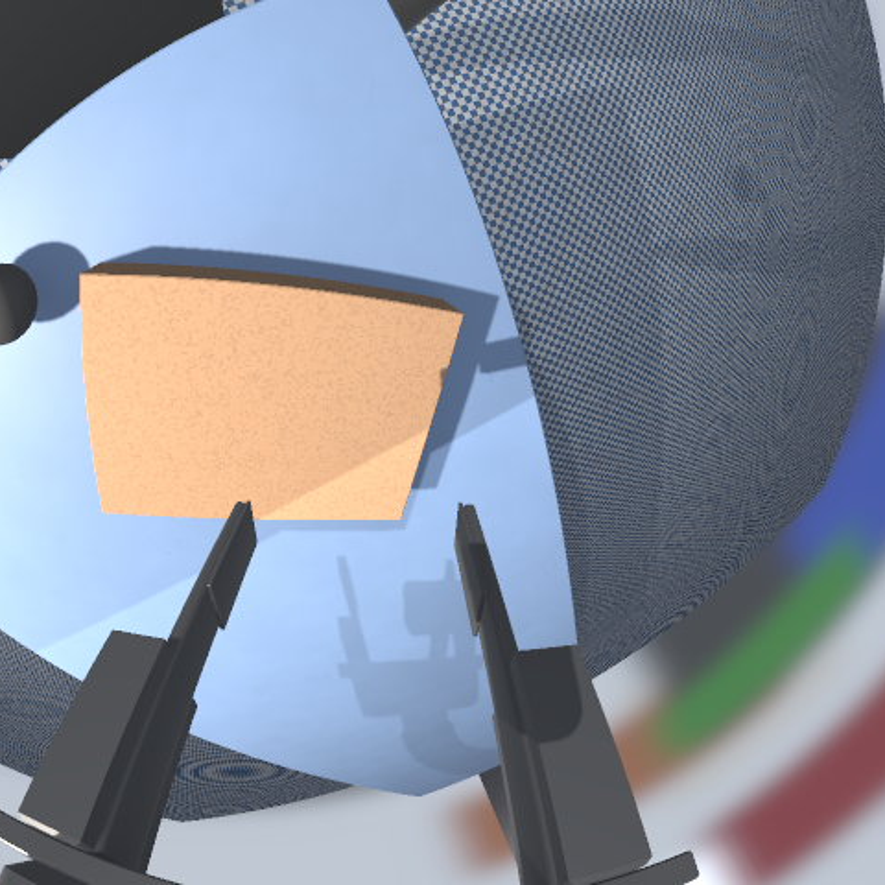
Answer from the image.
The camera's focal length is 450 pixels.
**How much lateral travel brings the tool tip in line with the ball?
(1) 7 inches to the left (2) 7 inches to the right**
1

**How far does the hand need to go straight ahead to be even with the spot at pixel [437, 585]?
(1) 17 inches (2) 7 inches (3) 11 inches (4) 26 inches**
2

**In which direction and by how much should the end effector translate sideways to align with the box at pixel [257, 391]?
(1) 2 inches to the right (2) 2 inches to the left**
2

**Which way is the spot at pixel [437, 585], left or right of the gripper jaws?
(1) right (2) left**
1

**Side offset from my fingertips to the spot at pixel [144, 603]?
(1) 7 inches to the right (2) 7 inches to the left**
2

